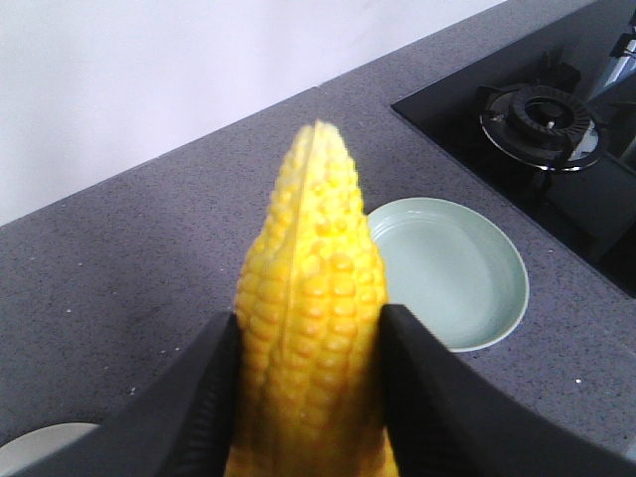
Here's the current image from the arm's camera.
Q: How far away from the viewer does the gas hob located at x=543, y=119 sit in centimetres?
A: 68.6 cm.
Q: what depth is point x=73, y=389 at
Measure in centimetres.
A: 46.6 cm.
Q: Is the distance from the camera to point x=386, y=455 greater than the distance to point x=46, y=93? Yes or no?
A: No.
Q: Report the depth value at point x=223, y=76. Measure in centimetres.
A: 62.5 cm.
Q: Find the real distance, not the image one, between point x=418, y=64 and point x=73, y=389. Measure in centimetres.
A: 66.7 cm.
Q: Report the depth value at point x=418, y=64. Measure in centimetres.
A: 80.4 cm.
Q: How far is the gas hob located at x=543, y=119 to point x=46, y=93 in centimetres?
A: 61.8 cm.
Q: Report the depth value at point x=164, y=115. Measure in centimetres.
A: 60.9 cm.
